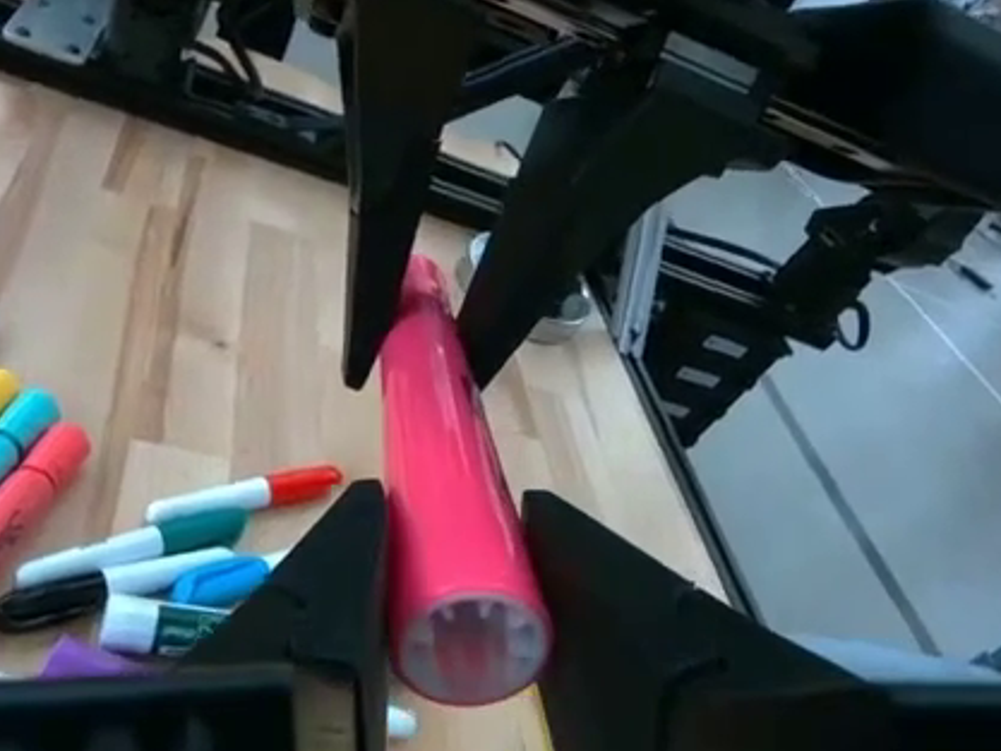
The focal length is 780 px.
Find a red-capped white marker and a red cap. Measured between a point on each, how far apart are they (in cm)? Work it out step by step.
Red-capped white marker: pixel (296, 485), depth ≈ 33.6 cm
Red cap: pixel (61, 449), depth ≈ 29.3 cm
Difference across the image ≈ 8.6 cm
Depth difference = 33.6 - 29.3 = 4.3 cm
Total distance = √(difference across the image² + depth difference²) = √(8.6² + 4.3²) = 9.6 cm
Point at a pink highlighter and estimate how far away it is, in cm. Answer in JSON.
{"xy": [471, 634], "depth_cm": 8.8}
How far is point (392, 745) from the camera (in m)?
0.279
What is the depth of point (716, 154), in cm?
13.6
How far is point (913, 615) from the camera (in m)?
1.972
